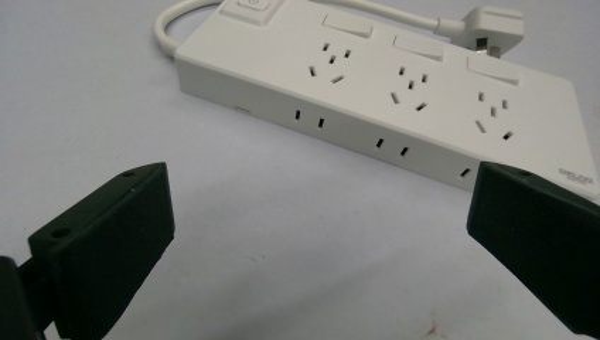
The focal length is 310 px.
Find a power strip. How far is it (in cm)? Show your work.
Location: (395, 85)
Opposite edges: (179, 74), (577, 106)
Apparent span = sqrt((577 - 179)**2 + (106 - 74)**2) = 399 px
Actual span ~ 21.8 cm
Depth = focal length * actual span / apparent span = 310 * 21.8 / 399 = 16.9 cm
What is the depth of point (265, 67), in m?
0.157
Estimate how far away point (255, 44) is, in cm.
16.5
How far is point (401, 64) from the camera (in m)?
0.170
